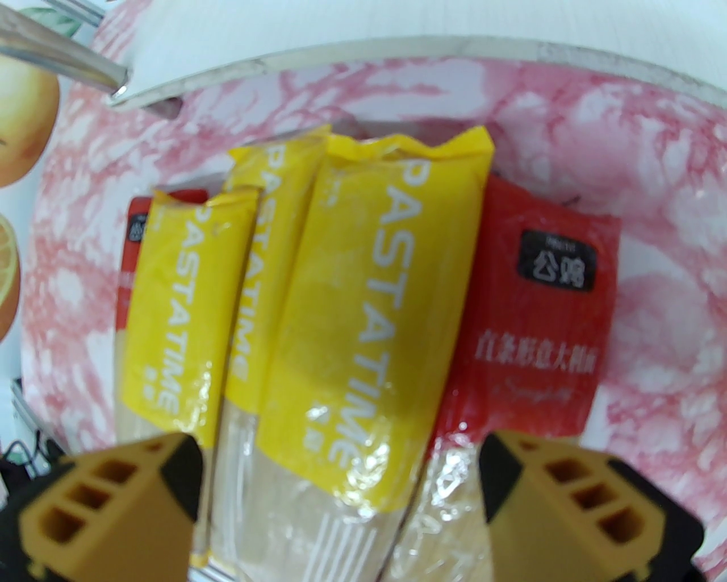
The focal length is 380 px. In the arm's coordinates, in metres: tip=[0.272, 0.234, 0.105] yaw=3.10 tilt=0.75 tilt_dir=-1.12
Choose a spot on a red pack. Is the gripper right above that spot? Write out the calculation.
Red pack: at (538, 310)
Going straight down, the gripper lands at: (398, 424)
Offset right in the image: about 0.054 m
Offset up in the image: about 0.041 m
Image right, in the arm's axes = (cos(yaw), sin(yaw)) = (cos(3.10), sin(3.10)) = (-0.999, 0.042)
Image up, in the arm's axes = (-sin(yaw), cos(yaw)) = (-0.042, -0.999)
Move = offset right * image right + offset up * image up = 0.054 * (-0.999, 0.042) + 0.041 * (-0.042, -0.999) = (-0.056, -0.039) m
Target = tip + move = (0.272, 0.234) + (-0.056, -0.039) = (0.216, 0.195) m
Distance to move = sqrt((-0.056)^2 + (-0.039)^2) = 0.068 m
Lined up (within 0.02 m)? 0.068 >= 0.02, so no
